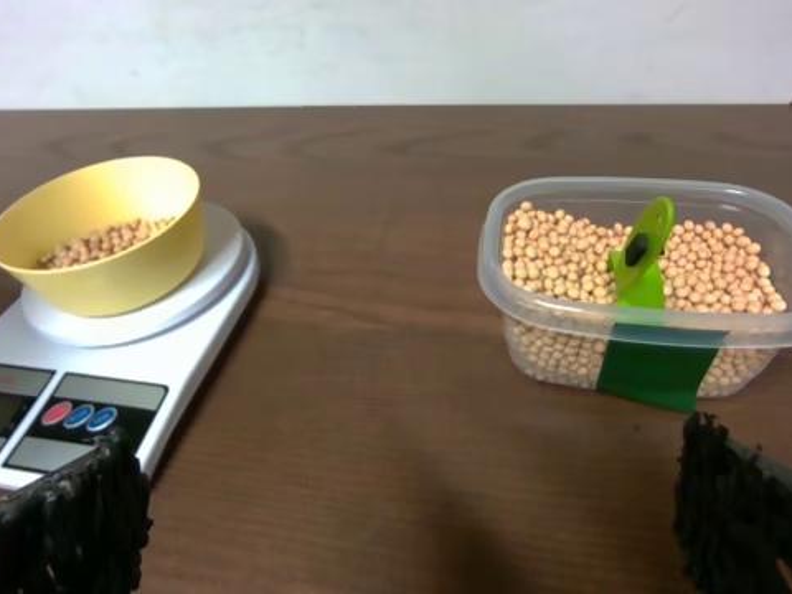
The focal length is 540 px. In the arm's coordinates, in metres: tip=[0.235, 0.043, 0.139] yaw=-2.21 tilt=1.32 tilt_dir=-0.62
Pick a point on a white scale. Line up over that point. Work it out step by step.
White scale: at (63, 377)
Where the gripper would land: below the image
Error right in the image ≈ -0.198 m
Error up in the image ≈ 0.147 m
Image right, in the arm's axes = (cos(yaw), sin(yaw)) = (cos(-2.21), sin(-2.21)) = (-0.597, -0.803)
Image up, in the arm's axes = (-sin(yaw), cos(yaw)) = (0.803, -0.597)
Move = error right × image right + error up × image up = -0.198 × (-0.597, -0.803) + 0.147 × (0.803, -0.597) = (0.236, 0.071) m
Target = tip + move = (0.235, 0.043) + (0.236, 0.071) = (0.471, 0.114) m
Length of the move = √(0.236² + 0.071²) = 0.246 m
Already lined up (within 0.02 m)? 0.246 ≥ 0.02, so no
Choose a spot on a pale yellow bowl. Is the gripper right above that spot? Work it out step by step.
Pale yellow bowl: at (129, 188)
Where the gripper would land: below the image
Error right in the image ≈ -0.189 m
Error up in the image ≈ 0.267 m
Image right, in the arm's axes = (cos(yaw), sin(yaw)) = (cos(-2.21), sin(-2.21)) = (-0.597, -0.803)
Image up, in the arm's axes = (-sin(yaw), cos(yaw)) = (0.803, -0.597)
Move = error right × image right + error up × image up = -0.189 × (-0.597, -0.803) + 0.267 × (0.803, -0.597) = (0.327, -0.008) m
Target = tip + move = (0.235, 0.043) + (0.327, -0.008) = (0.562, 0.035) m
Length of the move = √(0.327² + (-0.008)²) = 0.327 m
Lined up (within 0.02 m)? 0.327 ≥ 0.02, so no
